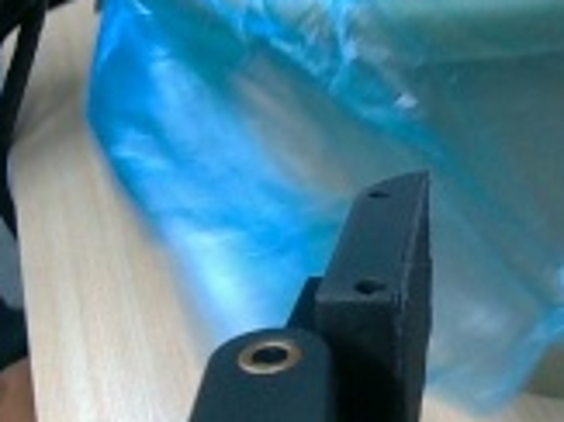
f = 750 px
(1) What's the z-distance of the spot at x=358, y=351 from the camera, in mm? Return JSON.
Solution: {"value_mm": 73}
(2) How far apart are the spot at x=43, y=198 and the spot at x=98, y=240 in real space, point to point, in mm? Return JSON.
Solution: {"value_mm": 60}
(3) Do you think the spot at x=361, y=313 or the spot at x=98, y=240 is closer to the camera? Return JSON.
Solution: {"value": "spot at x=361, y=313"}
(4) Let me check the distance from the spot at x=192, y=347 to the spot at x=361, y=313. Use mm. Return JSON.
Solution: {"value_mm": 288}
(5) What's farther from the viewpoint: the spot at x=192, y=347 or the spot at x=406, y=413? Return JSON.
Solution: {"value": "spot at x=192, y=347"}
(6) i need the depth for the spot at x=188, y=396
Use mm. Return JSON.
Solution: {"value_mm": 336}
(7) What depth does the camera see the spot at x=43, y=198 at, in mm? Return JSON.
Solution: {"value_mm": 464}
